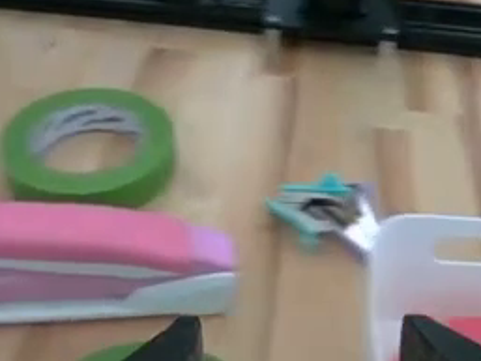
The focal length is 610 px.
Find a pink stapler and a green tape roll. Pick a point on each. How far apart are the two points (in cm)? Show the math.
Pink stapler: pixel (43, 262), depth ≈ 30.7 cm
Green tape roll: pixel (81, 111), depth ≈ 45.4 cm
Gap across the image ≈ 11.0 cm
Depth gap = 45.4 − 30.7 = 14.7 cm
Total distance = √(gap across the image² + depth gap²) = √(11.0² + 14.7²) = 18.4 cm
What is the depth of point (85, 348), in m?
0.335
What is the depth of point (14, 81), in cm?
51.0
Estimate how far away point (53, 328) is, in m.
0.343
